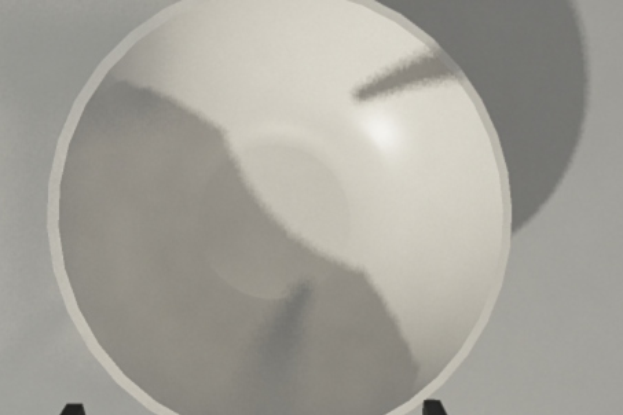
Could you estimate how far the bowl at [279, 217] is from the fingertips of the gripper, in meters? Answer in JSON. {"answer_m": 0.096}
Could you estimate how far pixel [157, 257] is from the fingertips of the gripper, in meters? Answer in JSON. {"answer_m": 0.088}
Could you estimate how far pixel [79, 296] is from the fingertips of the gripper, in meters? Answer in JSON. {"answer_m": 0.068}
